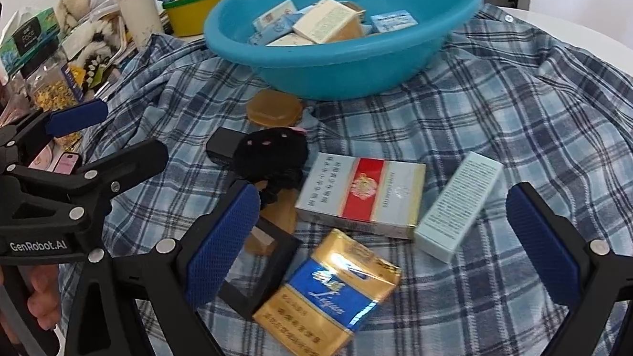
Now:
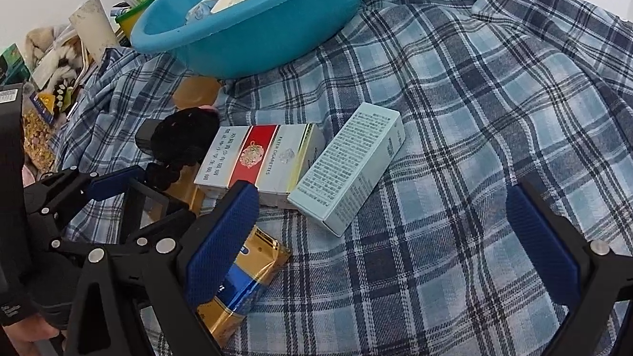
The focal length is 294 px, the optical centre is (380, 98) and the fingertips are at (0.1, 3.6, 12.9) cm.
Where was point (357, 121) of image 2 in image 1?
[469, 168]
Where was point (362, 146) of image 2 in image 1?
[477, 191]
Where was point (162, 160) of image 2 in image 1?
[248, 178]
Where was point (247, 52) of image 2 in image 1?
[337, 81]
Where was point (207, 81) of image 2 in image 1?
[288, 98]
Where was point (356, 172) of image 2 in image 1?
[475, 212]
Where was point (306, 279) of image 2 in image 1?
[414, 299]
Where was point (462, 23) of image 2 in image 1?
[536, 86]
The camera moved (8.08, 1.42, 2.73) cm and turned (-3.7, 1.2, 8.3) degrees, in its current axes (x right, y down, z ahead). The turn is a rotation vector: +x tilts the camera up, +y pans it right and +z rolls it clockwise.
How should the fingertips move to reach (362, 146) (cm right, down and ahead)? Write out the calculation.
Same point in image 1: (477, 191)
Lens distortion: too large to triangulate
Estimated depth ≈ 16.6 cm
Right of the camera = (x − centre x) × depth ÷ focal length = (362 − 380) × 16.6 ÷ 294 = -1.0 cm
Down from the camera = (y − centre y) × depth ÷ focal length = (146 − 98) × 16.6 ÷ 294 = 2.7 cm
From the fingertips = (right, down, depth) − fingertips = (-1.0, 2.7, 16.6) − (0.1, 3.6, 12.9) = (-1.1, -0.9, 3.7) cm
Between the fingers? no
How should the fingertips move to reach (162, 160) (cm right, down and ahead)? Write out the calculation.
Same point in image 1: (248, 178)
Lens distortion: too large to triangulate
Estimated depth ≈ 19.5 cm
Right of the camera ≈ -18.5 cm
Down from the camera ≈ 5.2 cm
From the fingertips = (right, down, depth) − fingertips = (-18.5, 5.2, 19.5) − (0.1, 3.6, 12.9) = (-18.6, 1.6, 6.6) cm
Between the fingers? no
